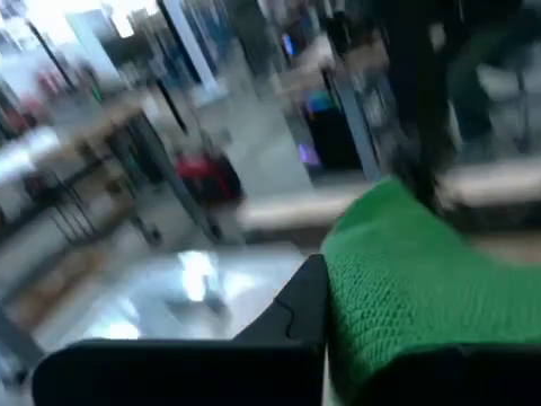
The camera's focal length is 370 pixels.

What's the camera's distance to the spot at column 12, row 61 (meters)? About 3.54 m from the camera.
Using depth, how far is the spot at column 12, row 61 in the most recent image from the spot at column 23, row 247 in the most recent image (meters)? 2.17 m or so.
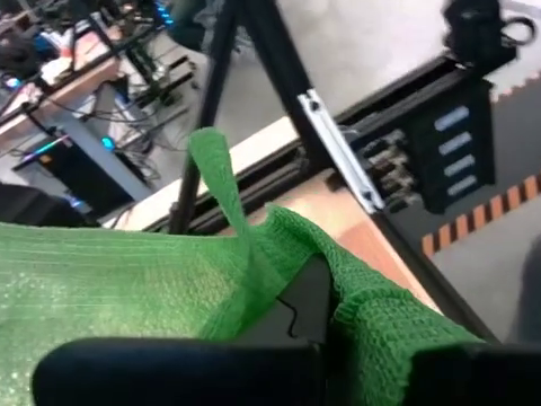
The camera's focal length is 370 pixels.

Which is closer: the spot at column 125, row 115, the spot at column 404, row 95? I'd say the spot at column 404, row 95.
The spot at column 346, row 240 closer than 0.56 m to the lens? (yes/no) Yes
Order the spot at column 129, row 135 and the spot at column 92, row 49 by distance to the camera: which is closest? The closer one is the spot at column 92, row 49.
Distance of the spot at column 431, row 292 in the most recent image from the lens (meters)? About 0.31 m from the camera.
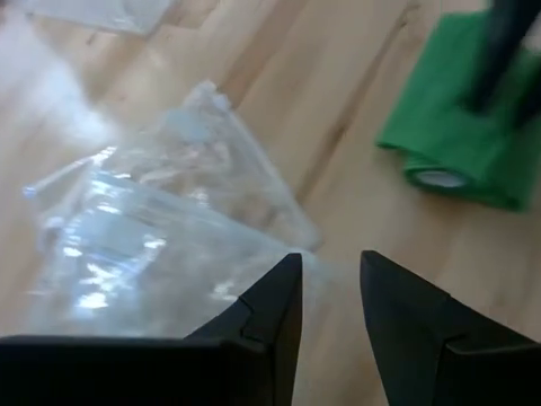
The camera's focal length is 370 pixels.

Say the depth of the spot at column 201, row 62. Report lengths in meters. 0.33 m, roughly.
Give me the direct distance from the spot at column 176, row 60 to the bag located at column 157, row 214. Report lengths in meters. approx 0.16 m
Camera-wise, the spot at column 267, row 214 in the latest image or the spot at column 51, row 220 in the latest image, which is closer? The spot at column 267, row 214 in the latest image is closer to the camera.
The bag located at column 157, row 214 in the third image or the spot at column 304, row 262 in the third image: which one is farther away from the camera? The bag located at column 157, row 214 in the third image is more distant.
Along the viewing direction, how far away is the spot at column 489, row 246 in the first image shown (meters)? The spot at column 489, row 246 in the first image shown sits about 0.48 m away.
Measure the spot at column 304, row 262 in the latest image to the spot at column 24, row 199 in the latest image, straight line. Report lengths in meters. ~0.25 m
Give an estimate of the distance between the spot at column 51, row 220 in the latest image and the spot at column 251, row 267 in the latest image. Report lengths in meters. Around 0.18 m.
